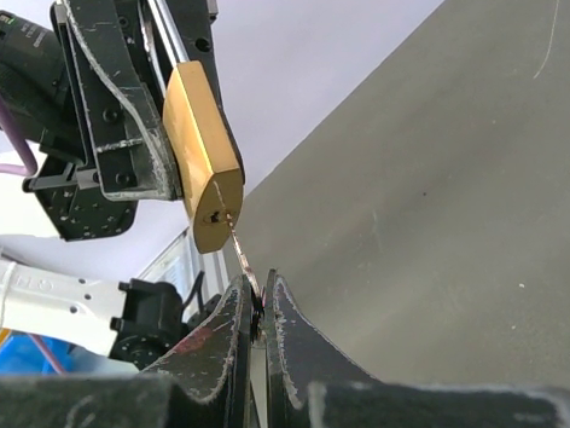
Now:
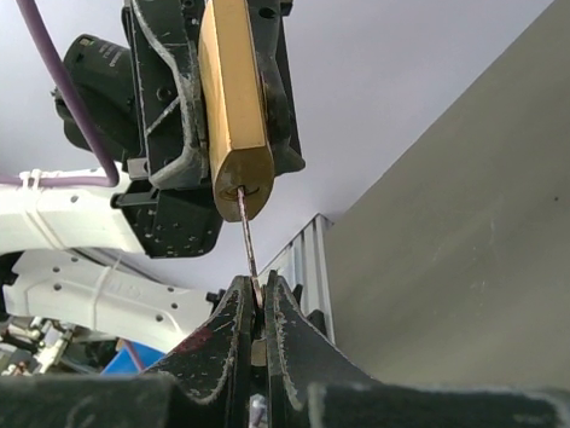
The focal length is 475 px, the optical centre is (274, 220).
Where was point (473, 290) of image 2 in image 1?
[361, 271]
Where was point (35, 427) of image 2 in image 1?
on the gripper
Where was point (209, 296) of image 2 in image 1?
[122, 286]
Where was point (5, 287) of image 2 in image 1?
out of view
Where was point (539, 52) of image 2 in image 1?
[407, 69]
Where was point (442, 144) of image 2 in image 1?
[328, 143]
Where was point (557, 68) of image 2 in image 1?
[422, 85]
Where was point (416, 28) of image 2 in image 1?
[305, 37]
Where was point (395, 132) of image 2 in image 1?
[285, 129]
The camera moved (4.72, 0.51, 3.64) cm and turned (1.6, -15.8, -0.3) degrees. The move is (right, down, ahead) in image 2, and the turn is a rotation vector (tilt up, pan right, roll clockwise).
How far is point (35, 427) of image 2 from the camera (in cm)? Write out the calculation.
In image 1: it moves with the camera, so can't triangulate
Depth ≈ 3.1 cm
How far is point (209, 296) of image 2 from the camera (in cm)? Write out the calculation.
In image 1: (122, 286)
Lens distortion: small
With the camera's turn undone = (122, 286) rotated by (-1.6, 15.8, 0.3) degrees = (257, 296)
Disparity in x = 257 - 209 = 48 px
Pixels from centre = 257 - 274 = -17 px
Depth = (focal length * move right - pixels from centre * move ahead) / disparity = (475 * 4.72 - (-17) * 3.64) / 48 = (2242 - (-61.88)) / 48 = 2303.88 / 48 = 48.0 cm
